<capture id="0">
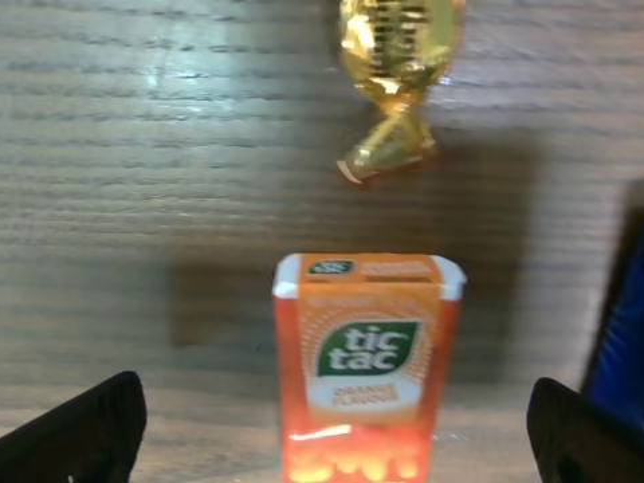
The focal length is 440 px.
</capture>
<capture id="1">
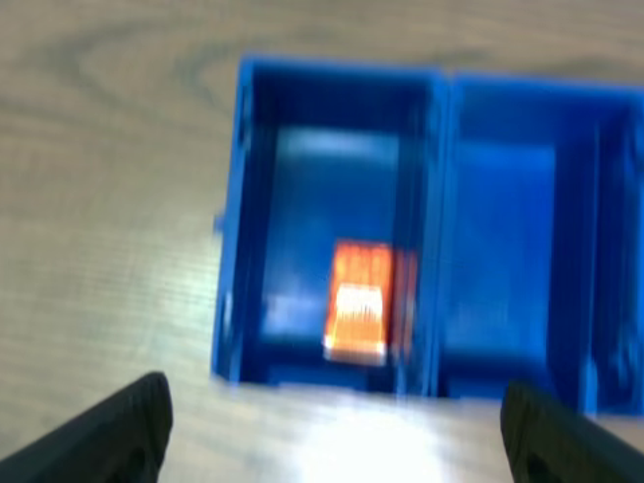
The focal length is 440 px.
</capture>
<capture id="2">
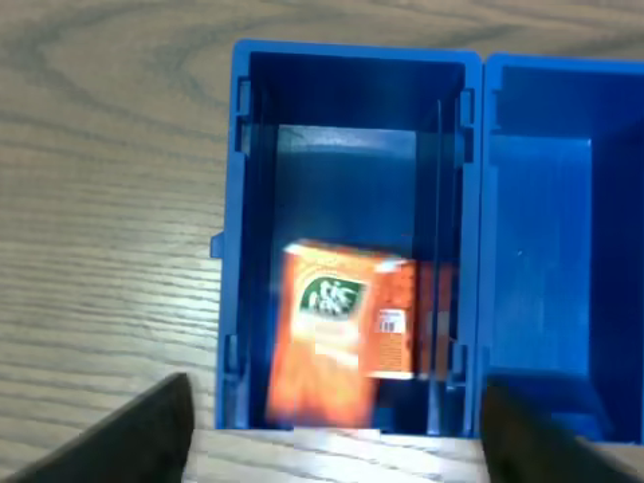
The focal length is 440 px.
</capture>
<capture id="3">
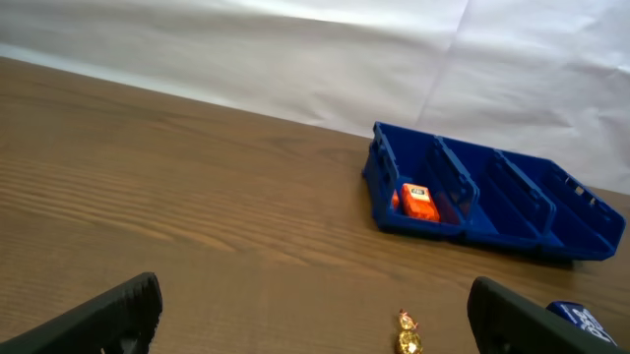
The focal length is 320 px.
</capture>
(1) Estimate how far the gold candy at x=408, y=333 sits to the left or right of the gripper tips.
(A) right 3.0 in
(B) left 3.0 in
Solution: A
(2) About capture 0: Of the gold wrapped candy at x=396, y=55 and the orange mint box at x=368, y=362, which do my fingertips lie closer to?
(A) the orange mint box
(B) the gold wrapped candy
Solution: A
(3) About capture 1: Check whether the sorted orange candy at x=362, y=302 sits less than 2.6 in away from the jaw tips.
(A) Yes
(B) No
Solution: B
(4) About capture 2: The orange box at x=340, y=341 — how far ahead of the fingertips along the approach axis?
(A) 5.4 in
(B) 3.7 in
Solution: B
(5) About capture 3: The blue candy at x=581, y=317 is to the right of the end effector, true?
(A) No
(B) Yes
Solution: B
